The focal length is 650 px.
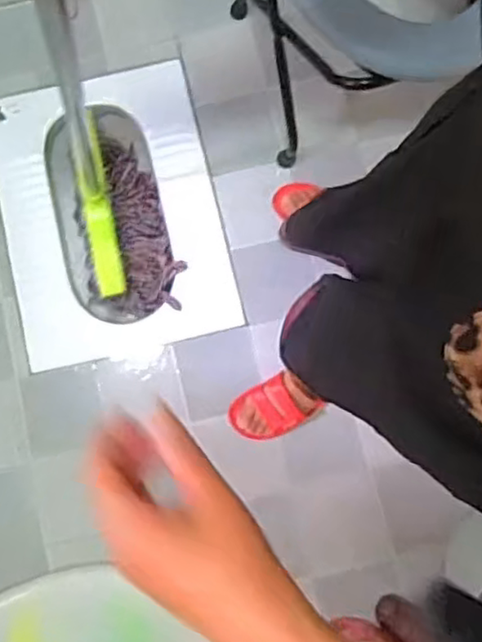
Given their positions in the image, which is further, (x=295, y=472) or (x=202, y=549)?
(x=295, y=472)

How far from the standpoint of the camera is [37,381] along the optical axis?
1246mm

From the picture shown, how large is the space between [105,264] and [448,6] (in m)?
0.968

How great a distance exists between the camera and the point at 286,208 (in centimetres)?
127.2

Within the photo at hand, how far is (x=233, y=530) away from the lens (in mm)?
333

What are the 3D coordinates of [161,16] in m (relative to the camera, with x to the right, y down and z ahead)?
(-0.165, -0.643, 1.288)

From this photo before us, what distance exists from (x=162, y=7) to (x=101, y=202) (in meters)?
0.455

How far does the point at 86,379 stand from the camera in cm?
126.8

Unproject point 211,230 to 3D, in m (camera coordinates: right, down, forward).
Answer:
(-0.062, -0.185, 1.304)

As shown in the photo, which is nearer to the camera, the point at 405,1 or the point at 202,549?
the point at 202,549

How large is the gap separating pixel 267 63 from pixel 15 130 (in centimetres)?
54.7

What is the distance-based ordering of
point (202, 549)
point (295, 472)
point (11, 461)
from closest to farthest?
point (202, 549), point (11, 461), point (295, 472)

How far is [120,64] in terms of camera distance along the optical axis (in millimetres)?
1295

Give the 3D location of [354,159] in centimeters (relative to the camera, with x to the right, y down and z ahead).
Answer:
(22.3, -32.7, 130.9)

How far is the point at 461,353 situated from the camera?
1.241 feet

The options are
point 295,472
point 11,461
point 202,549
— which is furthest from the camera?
point 295,472

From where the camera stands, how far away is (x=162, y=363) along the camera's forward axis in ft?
4.210

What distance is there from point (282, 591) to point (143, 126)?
1.154 meters

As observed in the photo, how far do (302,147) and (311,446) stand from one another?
598 mm

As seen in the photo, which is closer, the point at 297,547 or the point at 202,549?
the point at 202,549

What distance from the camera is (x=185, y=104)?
1.323 metres

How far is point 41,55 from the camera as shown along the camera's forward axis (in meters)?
1.260

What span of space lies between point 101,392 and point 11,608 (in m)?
0.385
